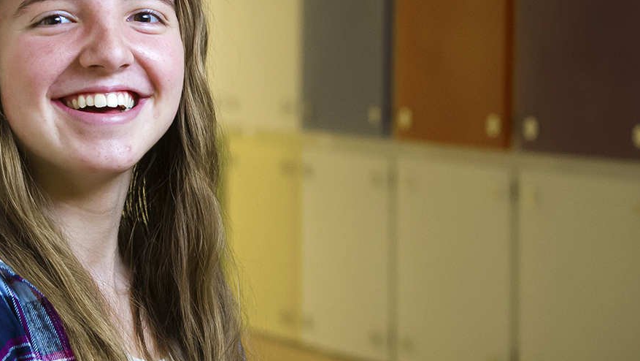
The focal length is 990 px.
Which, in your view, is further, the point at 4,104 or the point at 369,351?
the point at 369,351

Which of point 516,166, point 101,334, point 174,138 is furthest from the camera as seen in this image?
point 516,166

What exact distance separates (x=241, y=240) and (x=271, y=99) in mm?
584

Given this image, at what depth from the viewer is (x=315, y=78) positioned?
11.9ft

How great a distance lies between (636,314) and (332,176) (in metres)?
1.16

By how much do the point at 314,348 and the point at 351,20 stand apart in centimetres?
123

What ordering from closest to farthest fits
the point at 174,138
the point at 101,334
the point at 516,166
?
the point at 101,334 → the point at 174,138 → the point at 516,166

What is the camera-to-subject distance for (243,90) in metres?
3.86

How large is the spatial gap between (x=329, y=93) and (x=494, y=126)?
26.2 inches

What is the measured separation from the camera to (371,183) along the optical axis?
352 cm

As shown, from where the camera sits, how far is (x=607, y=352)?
3059 millimetres

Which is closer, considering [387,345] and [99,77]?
[99,77]

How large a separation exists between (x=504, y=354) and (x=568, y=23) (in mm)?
1073

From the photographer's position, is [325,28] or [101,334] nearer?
[101,334]

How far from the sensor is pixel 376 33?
3476 millimetres

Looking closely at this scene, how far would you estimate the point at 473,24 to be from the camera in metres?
3.24

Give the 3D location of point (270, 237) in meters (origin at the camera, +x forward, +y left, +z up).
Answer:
(3.84, 0.19, -0.22)

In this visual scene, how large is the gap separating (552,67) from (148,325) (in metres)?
1.99

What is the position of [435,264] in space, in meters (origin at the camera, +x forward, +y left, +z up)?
(3.39, -0.39, -0.28)

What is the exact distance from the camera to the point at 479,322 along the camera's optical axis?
332cm

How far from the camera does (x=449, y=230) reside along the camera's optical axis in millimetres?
3344

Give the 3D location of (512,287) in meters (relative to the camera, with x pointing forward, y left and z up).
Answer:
(3.24, -0.62, -0.34)

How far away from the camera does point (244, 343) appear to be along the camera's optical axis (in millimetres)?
1639
